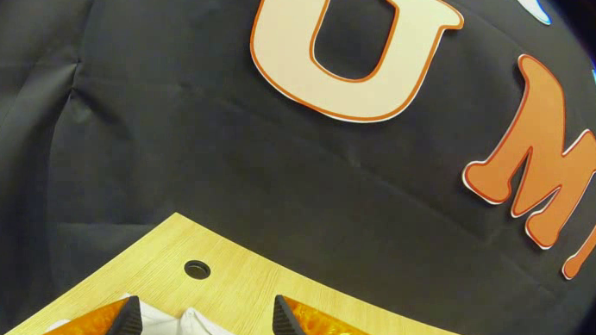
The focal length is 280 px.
Question: Does point (x=103, y=10) or point (x=279, y=252) sit farther from the camera?
Answer: Point (x=279, y=252).

Question: Tell me the distance from the viewpoint to point (x=22, y=239). Answer in millimeters. No need to be exact. Write numbers in words.
Answer: Three hundred seventy-six millimetres.

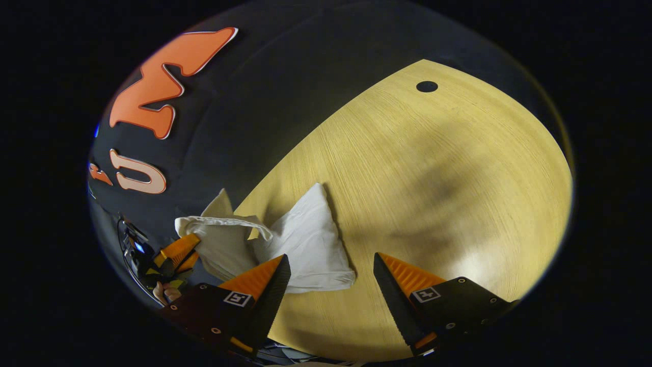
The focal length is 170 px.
Question: Does point (x=371, y=168) or point (x=264, y=275) sit farther from the camera?
Answer: Point (x=371, y=168).

Question: Tell me the distance from the viewpoint to point (x=293, y=219). Answer in millimeters. No need to be exact. Write numbers in words.
Answer: Three hundred seventy-four millimetres.

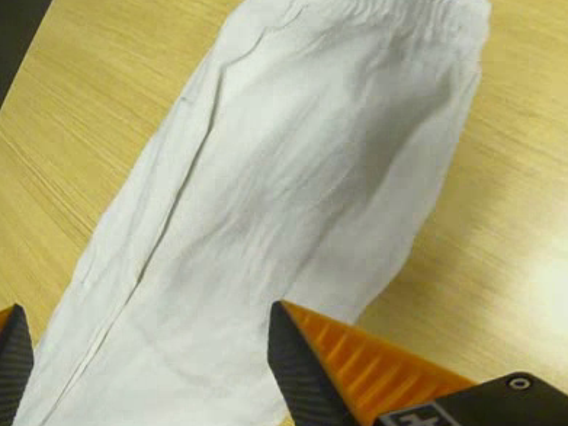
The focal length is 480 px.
Question: Does point (x=497, y=60) or point (x=212, y=128) sit farther from the camera?
Answer: Point (x=212, y=128).

Question: Tell me the distance from the viewpoint to point (x=320, y=117). Answer in millimeters. No need to be exact. Write numbers in words.
Answer: Two hundred seventy-three millimetres.

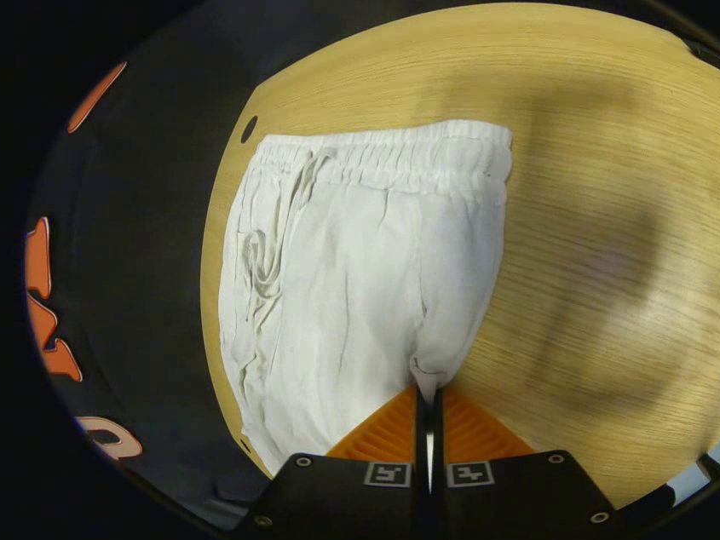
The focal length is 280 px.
Question: Does point (x=573, y=213) or point (x=289, y=252) sit farther from the camera?
Answer: Point (x=289, y=252).

Question: Tell me the distance from the viewpoint to point (x=374, y=422). Answer in millimeters. No need to be exact. Write numbers in words.
Answer: Ninety-seven millimetres.

